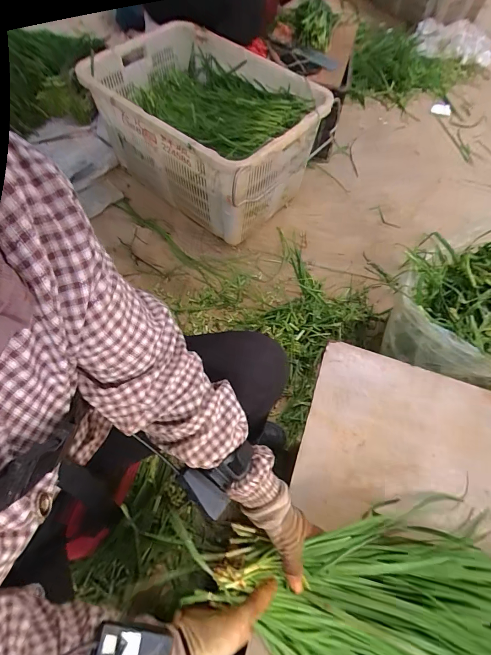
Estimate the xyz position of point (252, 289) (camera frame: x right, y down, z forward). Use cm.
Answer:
(2.1, -12.1, 103.9)

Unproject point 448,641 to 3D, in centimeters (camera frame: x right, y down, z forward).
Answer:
(25.3, 39.1, 40.8)

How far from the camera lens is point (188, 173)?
0.908 m

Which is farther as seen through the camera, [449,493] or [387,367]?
[387,367]

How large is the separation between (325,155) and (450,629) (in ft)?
4.464

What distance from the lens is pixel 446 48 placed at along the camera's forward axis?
164.9 cm

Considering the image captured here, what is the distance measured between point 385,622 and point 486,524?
0.756ft

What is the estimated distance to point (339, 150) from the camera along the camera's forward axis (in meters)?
1.321

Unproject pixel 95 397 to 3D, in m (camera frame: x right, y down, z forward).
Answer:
(-0.149, 0.070, 0.326)

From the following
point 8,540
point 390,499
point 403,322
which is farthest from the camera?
point 403,322

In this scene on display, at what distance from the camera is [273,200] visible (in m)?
1.052

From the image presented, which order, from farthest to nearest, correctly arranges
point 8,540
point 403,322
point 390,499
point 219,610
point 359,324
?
1. point 359,324
2. point 403,322
3. point 390,499
4. point 219,610
5. point 8,540

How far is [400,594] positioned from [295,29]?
136.7 centimetres

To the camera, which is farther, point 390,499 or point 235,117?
point 235,117

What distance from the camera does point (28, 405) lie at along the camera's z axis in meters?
0.245

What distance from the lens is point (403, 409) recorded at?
1.979 ft

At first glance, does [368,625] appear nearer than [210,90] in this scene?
Yes

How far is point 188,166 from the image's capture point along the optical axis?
2.902 feet

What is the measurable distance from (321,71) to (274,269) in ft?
1.970

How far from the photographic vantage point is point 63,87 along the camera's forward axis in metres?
1.215

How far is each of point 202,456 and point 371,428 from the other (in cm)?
34.4

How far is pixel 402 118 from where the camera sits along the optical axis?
147.6cm

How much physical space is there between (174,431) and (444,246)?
0.845 meters
